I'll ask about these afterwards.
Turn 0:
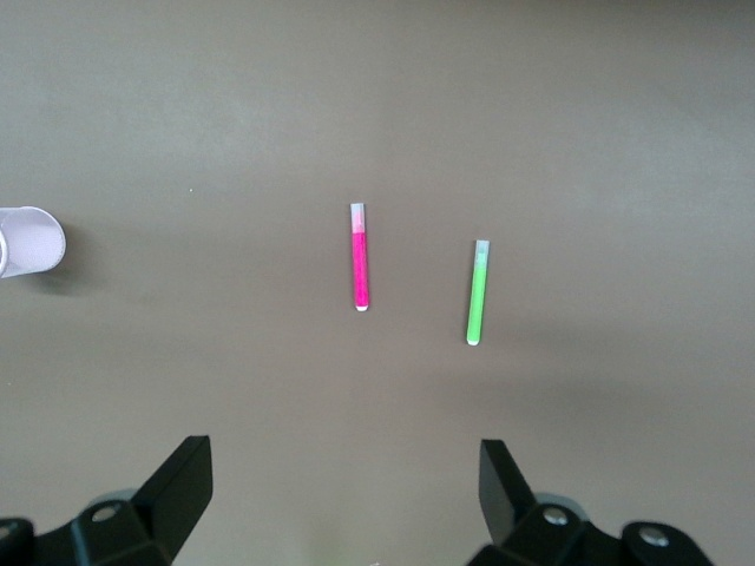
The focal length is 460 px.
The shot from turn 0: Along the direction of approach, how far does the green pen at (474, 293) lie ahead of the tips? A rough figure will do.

Around 0.40 m forward.

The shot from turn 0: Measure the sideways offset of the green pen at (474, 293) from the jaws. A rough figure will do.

Around 0.13 m to the right.

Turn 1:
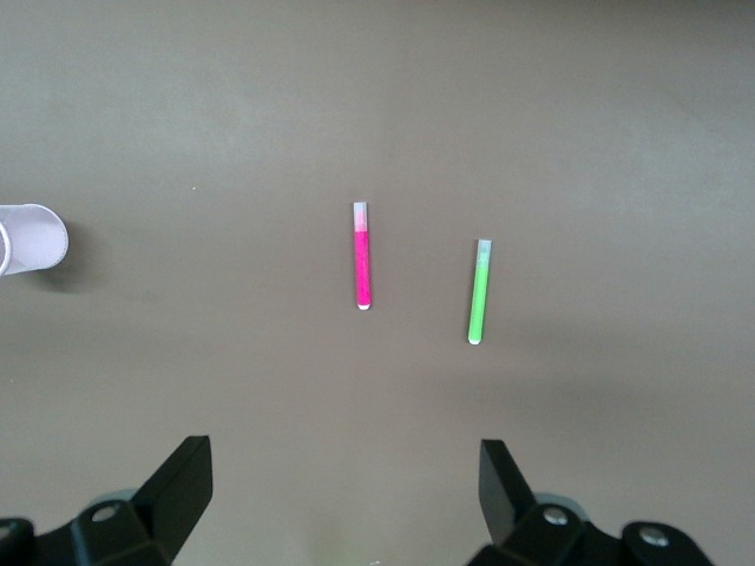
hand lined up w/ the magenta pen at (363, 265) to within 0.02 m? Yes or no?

no

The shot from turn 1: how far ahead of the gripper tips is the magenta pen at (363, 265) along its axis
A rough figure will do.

0.40 m ahead.

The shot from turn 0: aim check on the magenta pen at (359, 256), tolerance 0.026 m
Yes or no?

no

